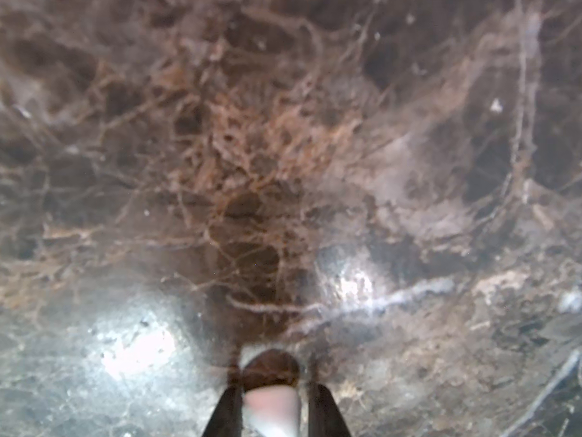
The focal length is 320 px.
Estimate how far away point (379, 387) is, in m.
0.101
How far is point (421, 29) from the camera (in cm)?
6.6
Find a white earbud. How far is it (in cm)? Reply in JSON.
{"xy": [272, 403], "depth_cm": 9.0}
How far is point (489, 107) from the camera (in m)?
0.073
